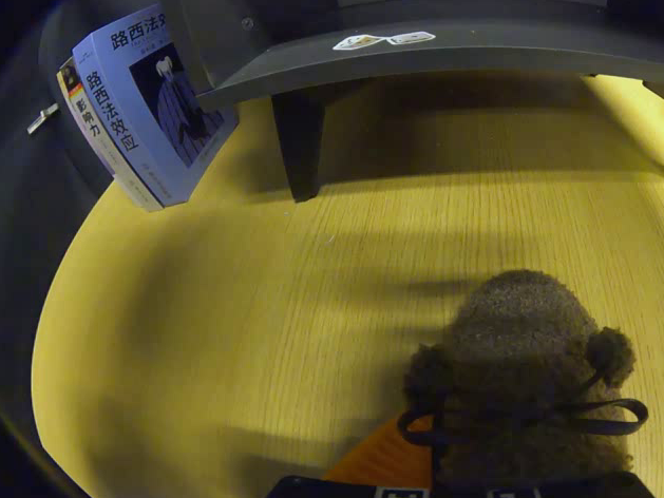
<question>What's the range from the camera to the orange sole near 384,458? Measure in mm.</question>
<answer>95 millimetres</answer>
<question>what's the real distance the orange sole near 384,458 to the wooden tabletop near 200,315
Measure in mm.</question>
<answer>187 millimetres</answer>
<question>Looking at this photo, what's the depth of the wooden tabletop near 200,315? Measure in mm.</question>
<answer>242 millimetres</answer>
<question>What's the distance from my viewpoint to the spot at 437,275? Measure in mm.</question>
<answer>201 millimetres</answer>
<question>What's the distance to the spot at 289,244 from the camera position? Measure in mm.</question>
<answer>254 millimetres</answer>
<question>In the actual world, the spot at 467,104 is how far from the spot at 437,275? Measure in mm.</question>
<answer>221 millimetres</answer>
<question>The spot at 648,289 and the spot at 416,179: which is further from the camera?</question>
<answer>The spot at 416,179</answer>
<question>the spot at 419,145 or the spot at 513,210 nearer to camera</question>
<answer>The spot at 513,210</answer>
